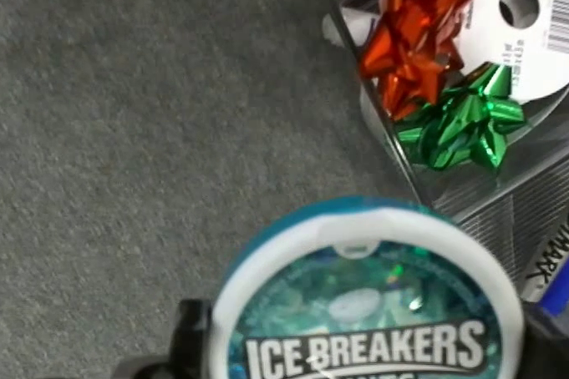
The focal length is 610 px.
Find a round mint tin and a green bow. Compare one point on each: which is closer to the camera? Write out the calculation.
Round mint tin: pixel (366, 293), depth ~ 14.7 cm
Green bow: pixel (470, 118), depth ~ 26.3 cm
Depths: 14.7 < 26.3
Closer: round mint tin
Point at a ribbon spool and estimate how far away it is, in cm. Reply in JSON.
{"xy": [558, 35], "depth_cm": 27.6}
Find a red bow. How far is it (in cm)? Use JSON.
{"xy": [415, 39], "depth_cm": 24.0}
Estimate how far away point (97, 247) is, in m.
0.307
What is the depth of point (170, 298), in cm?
32.3
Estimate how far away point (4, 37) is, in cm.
26.7
